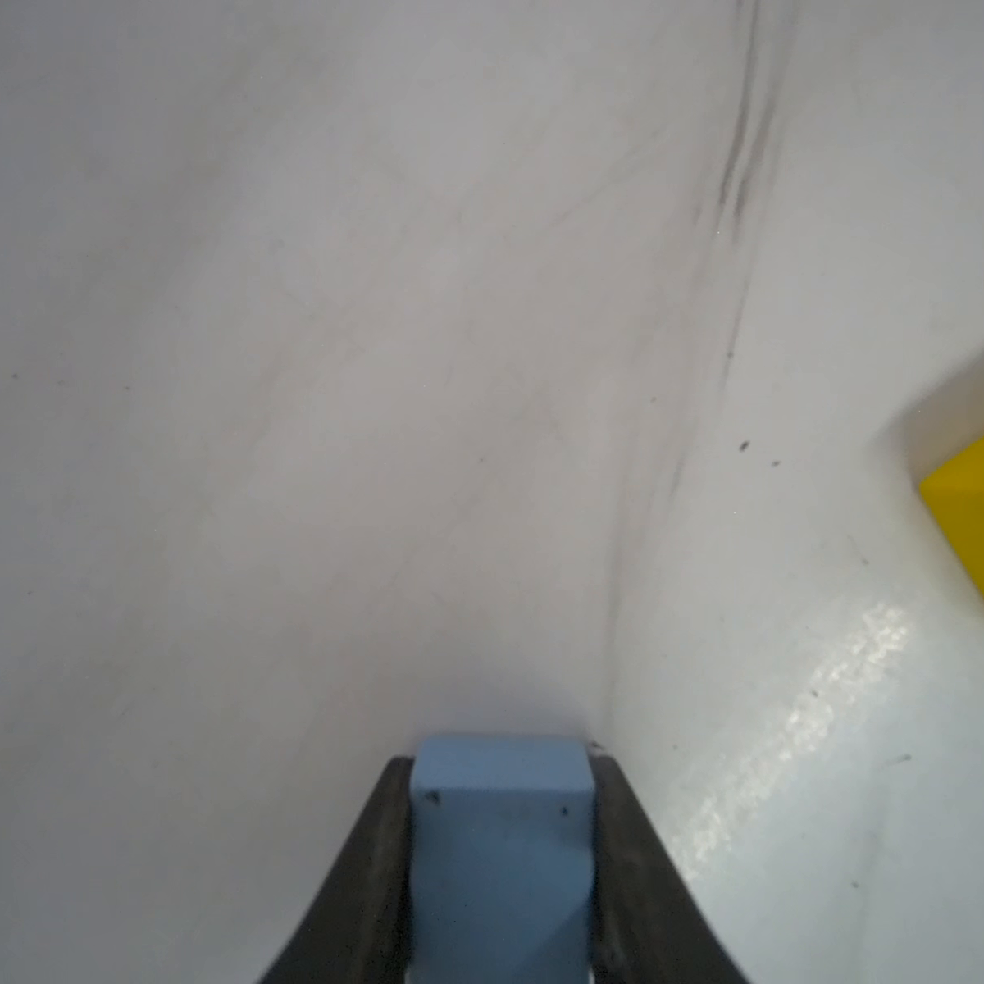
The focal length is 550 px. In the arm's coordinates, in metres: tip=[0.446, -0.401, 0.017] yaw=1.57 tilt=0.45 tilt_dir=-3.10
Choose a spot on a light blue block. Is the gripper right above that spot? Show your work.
Light blue block: pixel (501, 794)
Going straight down, the gripper lands at: (503, 792)
Gap right in the image ≈ 0.000 m
Gap up in the image ≈ 0.007 m
Image right, in the arm's axes = (cos(yaw), sin(yaw)) = (cos(1.57), sin(1.57)) = (0.001, 1.000)
Image up, in the arm's axes = (-sin(yaw), cos(yaw)) = (-1.000, 0.001)
Move = gap right × image right + gap up × image up = 0.000 × (0.001, 1.000) + 0.007 × (-1.000, 0.001) = (-0.007, 0.000) m
New position = tip + move = (0.446, -0.401) + (-0.007, 0.000) = (0.439, -0.401) m
Length of the move = √((-0.007)² + 0.000²) = 0.007 m
Lined up (within 0.02 m)? 0.007 < 0.02, so yes
